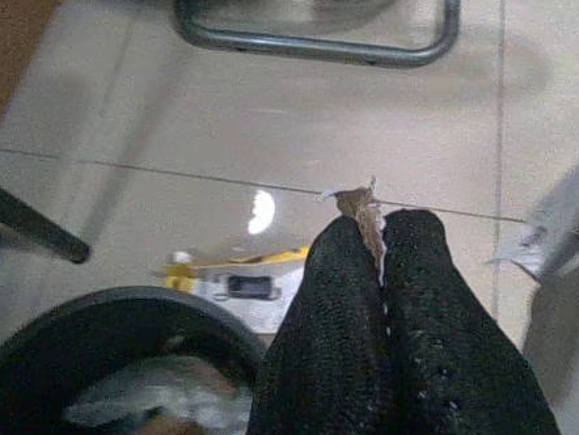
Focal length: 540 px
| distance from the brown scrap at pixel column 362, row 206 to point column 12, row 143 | 31.0 inches |
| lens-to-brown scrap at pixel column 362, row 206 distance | 3.8 inches |
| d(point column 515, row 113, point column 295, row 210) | 14.1 inches |
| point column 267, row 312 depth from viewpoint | 25.4 inches |
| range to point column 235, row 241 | 27.8 inches |
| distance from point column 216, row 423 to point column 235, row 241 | 9.3 inches |
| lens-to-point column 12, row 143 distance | 30.2 inches |
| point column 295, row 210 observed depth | 28.3 inches |
